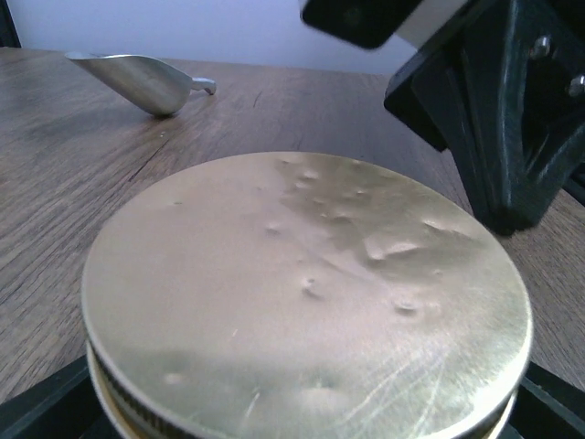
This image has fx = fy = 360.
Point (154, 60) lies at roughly 28.3 cm from the camera.
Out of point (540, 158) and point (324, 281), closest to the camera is point (324, 281).
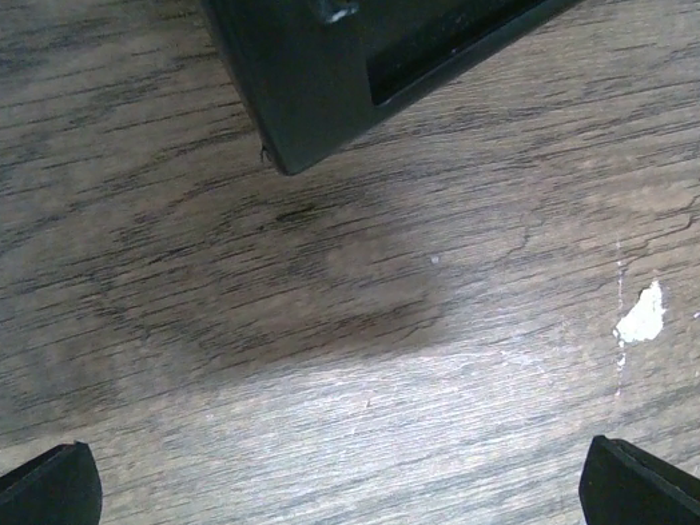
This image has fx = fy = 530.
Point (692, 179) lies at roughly 12.8 cm from the camera.
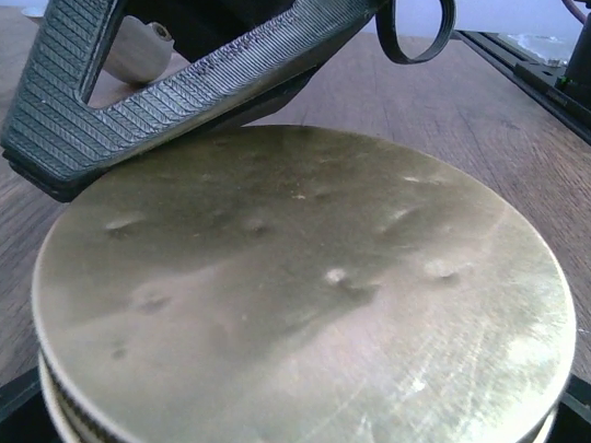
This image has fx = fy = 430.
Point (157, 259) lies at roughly 6.6 cm from the camera.
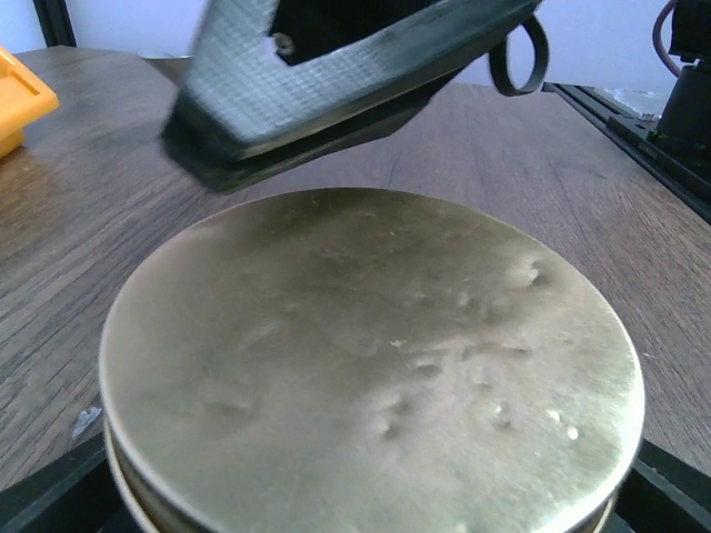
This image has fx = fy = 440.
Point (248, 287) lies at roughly 8.0 cm from the camera.
